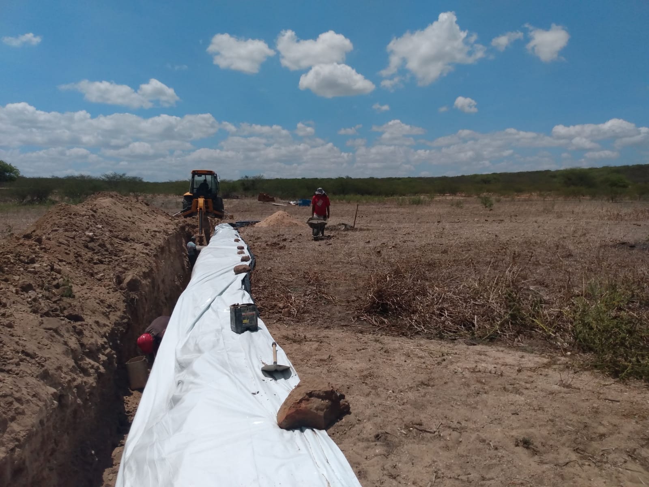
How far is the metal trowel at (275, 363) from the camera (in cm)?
313.1
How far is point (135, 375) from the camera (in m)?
4.07
